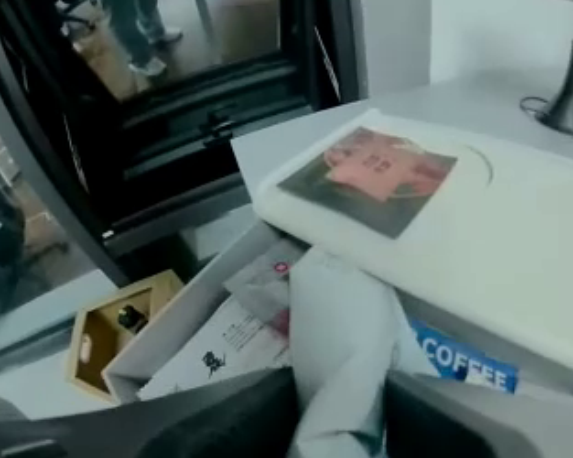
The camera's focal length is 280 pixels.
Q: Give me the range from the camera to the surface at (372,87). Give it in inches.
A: Looks like 27.6 inches.
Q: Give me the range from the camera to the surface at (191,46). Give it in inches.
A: Looks like 43.9 inches.
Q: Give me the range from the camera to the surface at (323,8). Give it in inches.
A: Looks like 26.3 inches.
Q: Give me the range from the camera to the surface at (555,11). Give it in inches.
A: Looks like 15.6 inches.
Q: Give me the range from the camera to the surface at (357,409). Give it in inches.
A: Looks like 3.1 inches.
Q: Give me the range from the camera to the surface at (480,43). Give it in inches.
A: Looks like 17.2 inches.
